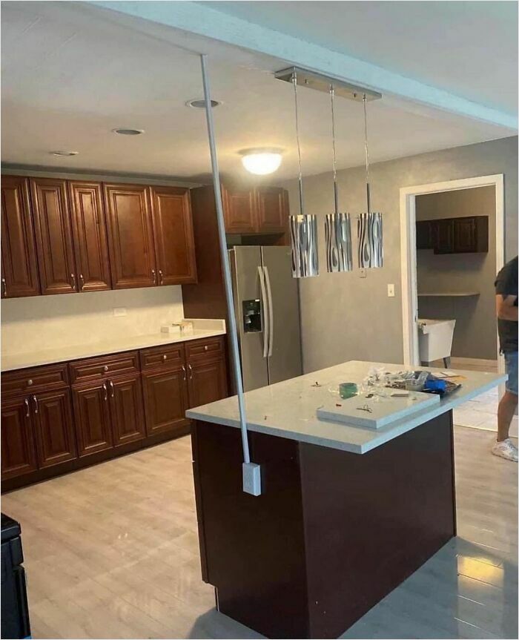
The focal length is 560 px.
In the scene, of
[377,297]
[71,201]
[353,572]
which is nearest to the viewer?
[353,572]

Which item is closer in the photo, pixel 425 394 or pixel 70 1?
pixel 70 1

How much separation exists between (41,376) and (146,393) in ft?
2.92

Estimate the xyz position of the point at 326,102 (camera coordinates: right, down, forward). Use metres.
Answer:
(0.35, -1.13, 2.90)

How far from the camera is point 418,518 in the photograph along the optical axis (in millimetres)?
2605

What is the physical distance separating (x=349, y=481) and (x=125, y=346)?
8.64ft

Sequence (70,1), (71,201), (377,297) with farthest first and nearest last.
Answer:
(377,297) > (71,201) > (70,1)

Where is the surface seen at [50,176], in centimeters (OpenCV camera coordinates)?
(-161, -110, 428)

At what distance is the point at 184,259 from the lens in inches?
199

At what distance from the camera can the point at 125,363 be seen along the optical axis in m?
4.35

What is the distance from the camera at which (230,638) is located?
2.19 m

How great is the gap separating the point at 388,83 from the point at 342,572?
2.16 m

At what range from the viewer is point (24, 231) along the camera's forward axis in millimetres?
3990

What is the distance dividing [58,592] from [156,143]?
106 inches

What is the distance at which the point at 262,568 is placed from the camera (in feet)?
7.16

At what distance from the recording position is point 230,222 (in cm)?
501

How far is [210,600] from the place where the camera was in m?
2.45

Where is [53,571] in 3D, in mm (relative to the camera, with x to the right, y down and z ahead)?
(-1022, 1244, 2758)

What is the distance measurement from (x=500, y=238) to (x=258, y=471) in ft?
9.94

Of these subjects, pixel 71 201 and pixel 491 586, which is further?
pixel 71 201

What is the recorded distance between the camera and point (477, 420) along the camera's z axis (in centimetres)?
471

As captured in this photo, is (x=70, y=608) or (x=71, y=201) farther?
(x=71, y=201)

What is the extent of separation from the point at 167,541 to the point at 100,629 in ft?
2.41
